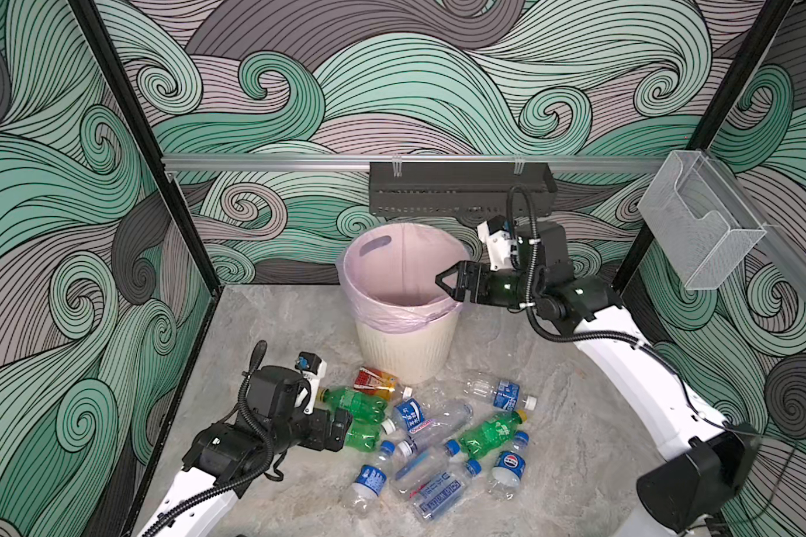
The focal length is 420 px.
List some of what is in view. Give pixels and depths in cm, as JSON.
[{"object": "Pepsi bottle blue cap", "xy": [509, 467], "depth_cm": 83.2}, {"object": "cream ribbed waste bin", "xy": [425, 356], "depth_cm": 93.1}, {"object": "clear Ganten bottle white cap", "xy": [432, 416], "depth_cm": 92.3}]
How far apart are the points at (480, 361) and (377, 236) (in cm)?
40.4
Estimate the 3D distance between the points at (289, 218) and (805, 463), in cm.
116.4
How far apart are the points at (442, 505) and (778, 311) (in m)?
0.699
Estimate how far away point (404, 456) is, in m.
0.889
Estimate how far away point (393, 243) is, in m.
0.979
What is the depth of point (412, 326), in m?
0.823
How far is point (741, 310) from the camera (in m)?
0.839
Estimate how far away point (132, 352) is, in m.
0.903
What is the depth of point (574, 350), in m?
1.094
